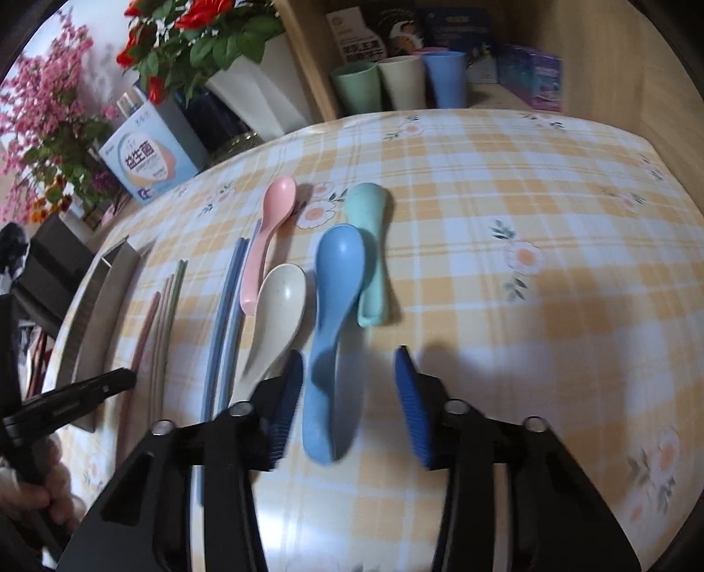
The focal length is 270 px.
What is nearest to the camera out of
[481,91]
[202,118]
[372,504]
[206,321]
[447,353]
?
[372,504]

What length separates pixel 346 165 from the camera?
278 millimetres

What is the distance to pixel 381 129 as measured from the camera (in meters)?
0.299

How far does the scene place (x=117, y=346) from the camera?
233mm

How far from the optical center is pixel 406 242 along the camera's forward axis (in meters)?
0.191

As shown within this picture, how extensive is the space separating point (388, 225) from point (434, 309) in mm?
81

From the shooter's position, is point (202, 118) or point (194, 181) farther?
point (202, 118)

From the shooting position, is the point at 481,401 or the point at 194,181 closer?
the point at 481,401

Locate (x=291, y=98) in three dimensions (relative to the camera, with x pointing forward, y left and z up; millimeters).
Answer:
(329, 84, 292)

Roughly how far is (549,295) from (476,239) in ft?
0.214

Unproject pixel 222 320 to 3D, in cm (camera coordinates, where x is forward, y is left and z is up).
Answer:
(19.8, 9.9, -2.2)

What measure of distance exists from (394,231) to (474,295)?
0.080 m

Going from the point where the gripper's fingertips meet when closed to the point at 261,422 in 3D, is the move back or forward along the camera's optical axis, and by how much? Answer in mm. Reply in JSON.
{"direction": "back", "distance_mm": 55}

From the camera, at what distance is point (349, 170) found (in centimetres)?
27.1

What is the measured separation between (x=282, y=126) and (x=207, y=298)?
0.307 metres

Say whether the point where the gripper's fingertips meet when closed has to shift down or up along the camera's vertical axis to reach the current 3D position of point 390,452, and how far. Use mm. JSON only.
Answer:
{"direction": "down", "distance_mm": 43}

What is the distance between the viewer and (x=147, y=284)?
27.8 cm

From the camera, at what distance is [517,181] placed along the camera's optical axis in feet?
0.645

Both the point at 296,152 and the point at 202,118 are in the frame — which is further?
the point at 202,118

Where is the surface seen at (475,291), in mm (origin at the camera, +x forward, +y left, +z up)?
(153, -78, 1)

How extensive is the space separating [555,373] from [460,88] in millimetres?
435

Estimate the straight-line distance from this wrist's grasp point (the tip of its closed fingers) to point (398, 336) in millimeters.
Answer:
39

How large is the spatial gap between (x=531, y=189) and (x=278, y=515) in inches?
11.88

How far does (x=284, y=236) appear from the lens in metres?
0.235

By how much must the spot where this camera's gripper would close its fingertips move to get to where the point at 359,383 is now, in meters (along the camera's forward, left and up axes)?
(0.014, -0.006, -0.013)

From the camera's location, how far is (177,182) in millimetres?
543

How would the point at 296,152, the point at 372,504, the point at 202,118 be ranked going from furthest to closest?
1. the point at 202,118
2. the point at 296,152
3. the point at 372,504
